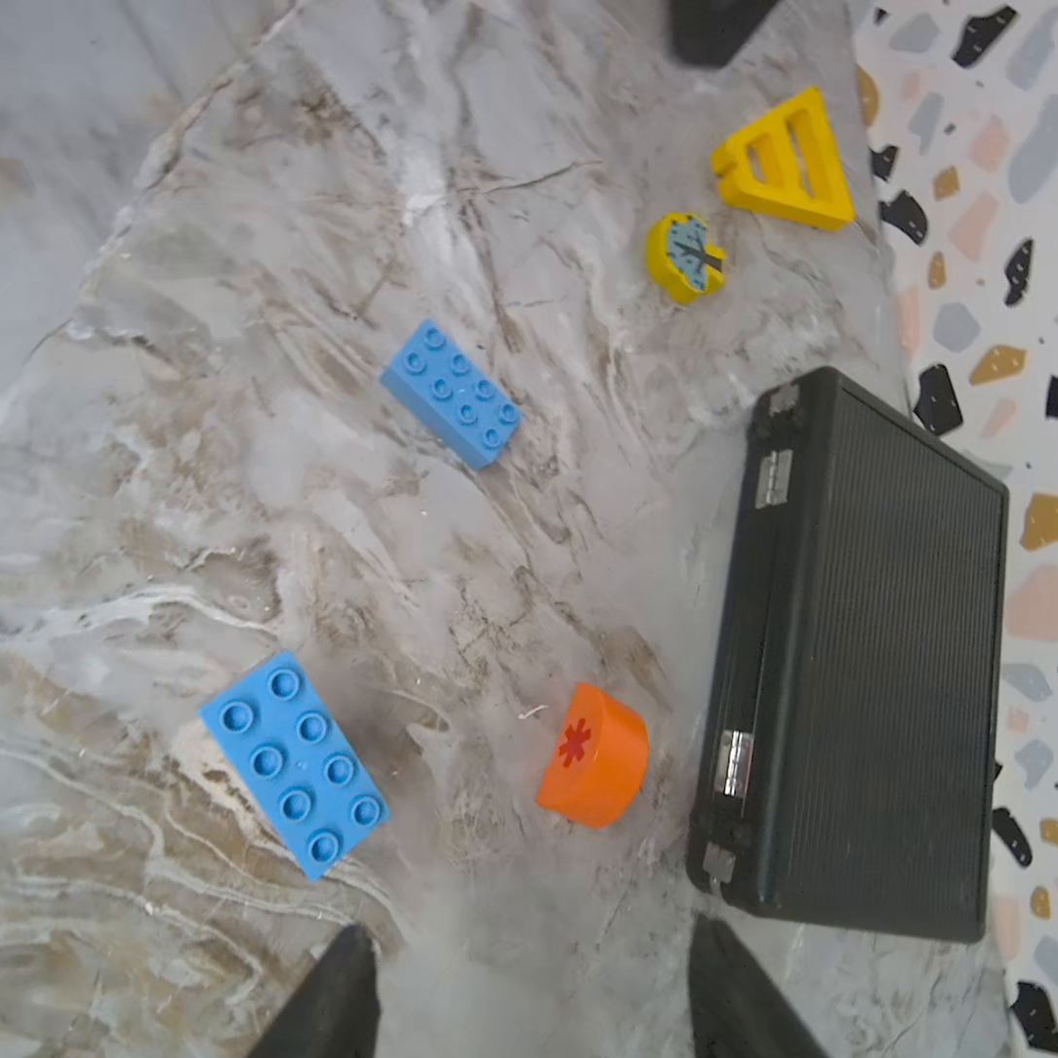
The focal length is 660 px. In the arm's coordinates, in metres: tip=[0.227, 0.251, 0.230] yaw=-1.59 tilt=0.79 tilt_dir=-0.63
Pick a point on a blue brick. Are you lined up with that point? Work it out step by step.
Blue brick: pixel (276, 734)
Spot straight below the gripper: (326, 810)
Error right in the image ≈ -0.016 m
Error up in the image ≈ 0.023 m
Image right, in the arm's axes = (cos(yaw), sin(yaw)) = (cos(-1.59), sin(-1.59)) = (-0.019, -1.000)
Image up, in the arm's axes = (-sin(yaw), cos(yaw)) = (1.000, -0.019)
Move = error right × image right + error up × image up = -0.016 × (-0.019, -1.000) + 0.023 × (1.000, -0.019) = (0.023, 0.016) m
New position = tip + move = (0.227, 0.251) + (0.023, 0.016) = (0.250, 0.267) m
Length of the move = √(0.023² + 0.016²) = 0.028 m
Lined up (within 0.02 m)? 0.028 ≥ 0.02, so no
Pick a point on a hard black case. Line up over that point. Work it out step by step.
Hard black case: pixel (842, 807)
Spot straight below the gripper: (326, 810)
Error right in the image ≈ 0.284 m
Error up in the image ≈ -0.022 m
Image right, in the arm's axes = (cos(yaw), sin(yaw)) = (cos(-1.59), sin(-1.59)) = (-0.019, -1.000)
Image up, in the arm's axes = (-sin(yaw), cos(yaw)) = (1.000, -0.019)
Move = error right × image right + error up × image up = 0.284 × (-0.019, -1.000) + (-0.022) × (1.000, -0.019) = (-0.027, -0.284) m
New position = tip + move = (0.227, 0.251) + (-0.027, -0.284) = (0.200, -0.033) m
Length of the move = √((-0.027)² + (-0.284)²) = 0.285 m
Lined up already (within 0.02 m)? 0.285 ≥ 0.02, so no
